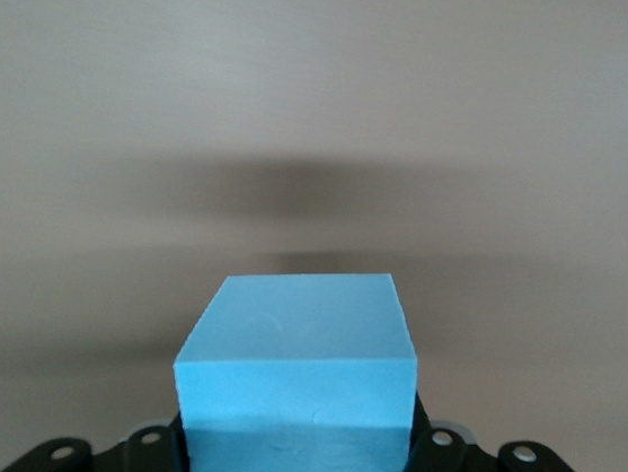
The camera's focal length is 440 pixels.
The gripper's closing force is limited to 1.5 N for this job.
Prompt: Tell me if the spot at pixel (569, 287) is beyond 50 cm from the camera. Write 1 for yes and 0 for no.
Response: 0

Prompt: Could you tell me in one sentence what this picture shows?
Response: A light blue block sits between black gripper parts at the bottom of the view, with a plain greyish surface and blurry shadows beyond it.

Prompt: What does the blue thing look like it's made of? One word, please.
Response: Foam

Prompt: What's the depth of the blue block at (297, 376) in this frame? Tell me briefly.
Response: 11.0 cm or so.

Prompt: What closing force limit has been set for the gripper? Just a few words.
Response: 1.5 N

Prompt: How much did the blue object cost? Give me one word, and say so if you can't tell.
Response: Unknown

